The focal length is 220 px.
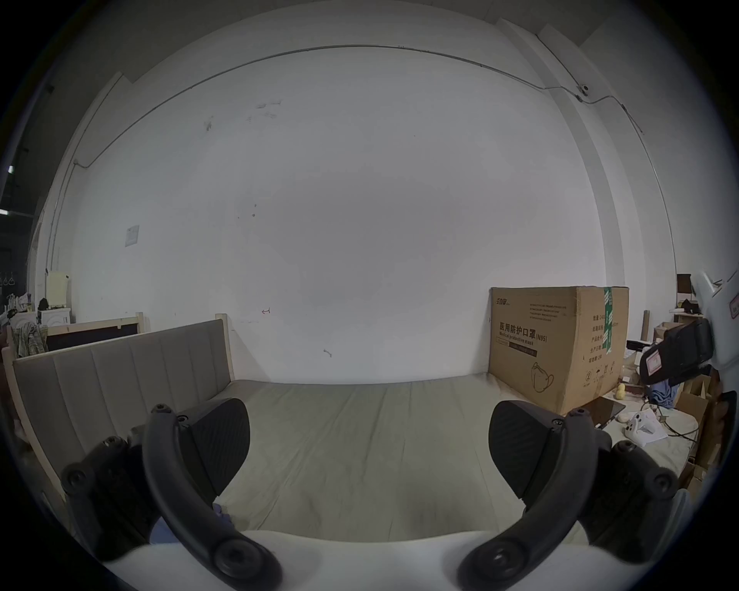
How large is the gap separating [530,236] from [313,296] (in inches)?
54.76

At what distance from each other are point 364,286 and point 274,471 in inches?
35.13

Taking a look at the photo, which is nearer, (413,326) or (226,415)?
(226,415)

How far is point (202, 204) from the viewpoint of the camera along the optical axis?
41.90 inches

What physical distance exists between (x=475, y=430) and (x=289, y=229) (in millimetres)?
1241

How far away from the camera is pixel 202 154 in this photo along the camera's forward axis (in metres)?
1.051

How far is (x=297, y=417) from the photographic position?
2.414 ft

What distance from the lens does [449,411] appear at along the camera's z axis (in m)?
0.756

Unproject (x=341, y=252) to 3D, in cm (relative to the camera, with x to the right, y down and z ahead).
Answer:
(-14.3, -22.4, 110.6)

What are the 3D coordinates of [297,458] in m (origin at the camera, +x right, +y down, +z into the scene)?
(-0.210, 0.469, 0.500)

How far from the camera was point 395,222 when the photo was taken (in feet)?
3.646

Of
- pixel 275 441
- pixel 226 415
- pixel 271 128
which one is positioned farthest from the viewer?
pixel 271 128

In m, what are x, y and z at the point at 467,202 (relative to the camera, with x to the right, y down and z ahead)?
(0.566, -0.549, 1.119)

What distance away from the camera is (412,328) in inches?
44.34

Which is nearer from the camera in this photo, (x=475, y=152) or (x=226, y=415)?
(x=226, y=415)

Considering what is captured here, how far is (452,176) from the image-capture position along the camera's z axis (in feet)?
3.652

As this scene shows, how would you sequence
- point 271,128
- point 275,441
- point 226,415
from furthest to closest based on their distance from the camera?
point 271,128 > point 275,441 > point 226,415

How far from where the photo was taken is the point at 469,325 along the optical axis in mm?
1139

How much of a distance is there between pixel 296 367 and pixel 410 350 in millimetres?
617

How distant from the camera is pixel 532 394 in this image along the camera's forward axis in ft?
2.361

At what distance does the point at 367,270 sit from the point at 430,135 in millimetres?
970

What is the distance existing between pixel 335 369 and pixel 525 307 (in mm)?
994

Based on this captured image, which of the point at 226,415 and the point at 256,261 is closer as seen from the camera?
the point at 226,415
